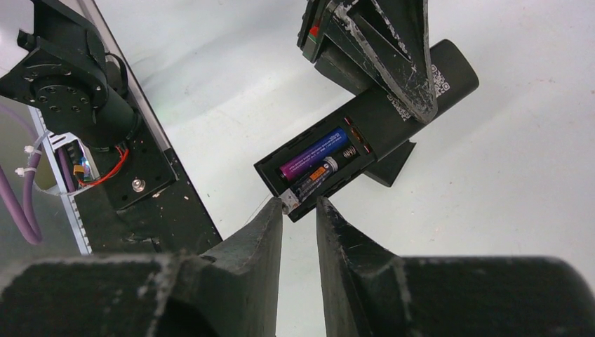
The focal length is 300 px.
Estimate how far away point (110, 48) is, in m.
0.412
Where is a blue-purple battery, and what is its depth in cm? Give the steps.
Position in the image: (313, 153)
Endpoints: (283, 175), (345, 133)
Span in the image = √((345 - 283)² + (175 - 133)²) = 75 px
Real span ≈ 4.3 cm
Distance from the camera = focal length × real span / span in the image = 300 × 4.3 / 75 = 17.2 cm
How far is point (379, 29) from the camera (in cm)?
17.0
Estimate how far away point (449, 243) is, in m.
0.301
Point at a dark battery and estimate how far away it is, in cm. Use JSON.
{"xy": [321, 175], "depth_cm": 17.1}
